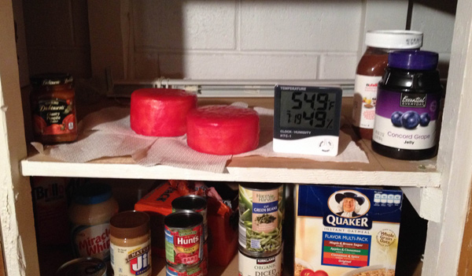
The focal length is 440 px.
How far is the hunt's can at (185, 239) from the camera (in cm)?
78.2
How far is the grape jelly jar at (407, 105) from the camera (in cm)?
67.4
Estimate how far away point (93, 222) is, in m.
0.877
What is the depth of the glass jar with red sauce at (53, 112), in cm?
72.2
